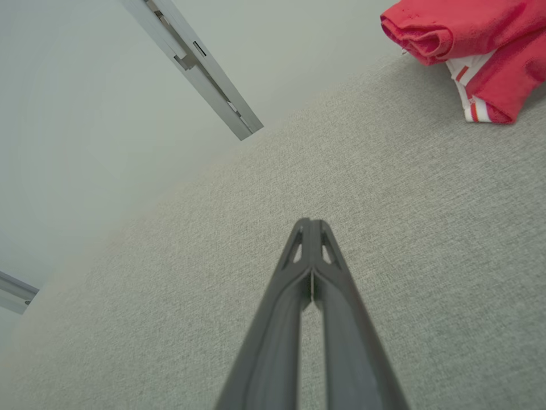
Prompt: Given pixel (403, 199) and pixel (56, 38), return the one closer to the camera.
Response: Of pixel (403, 199) and pixel (56, 38), the one in front from the camera's view is pixel (403, 199).

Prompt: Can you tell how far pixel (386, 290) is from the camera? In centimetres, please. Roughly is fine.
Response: In camera coordinates, pixel (386, 290) has a depth of 16 centimeters.

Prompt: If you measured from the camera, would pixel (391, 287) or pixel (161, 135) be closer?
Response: Weighing pixel (391, 287) against pixel (161, 135) for camera distance, the nearer is pixel (391, 287).

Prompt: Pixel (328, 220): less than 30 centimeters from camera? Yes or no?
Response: Yes.

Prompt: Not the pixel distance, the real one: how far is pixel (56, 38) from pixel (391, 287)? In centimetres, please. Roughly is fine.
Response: The actual distance between pixel (56, 38) and pixel (391, 287) is close to 72 centimeters.

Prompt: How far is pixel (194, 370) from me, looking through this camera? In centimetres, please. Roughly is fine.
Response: The camera's distance to pixel (194, 370) comes out to 20 centimeters.

